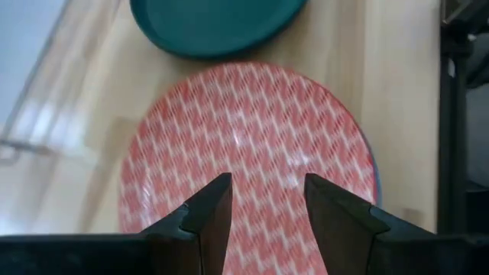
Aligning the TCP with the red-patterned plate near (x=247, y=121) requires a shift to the left.
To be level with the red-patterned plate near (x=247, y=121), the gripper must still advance 4.6 inches.
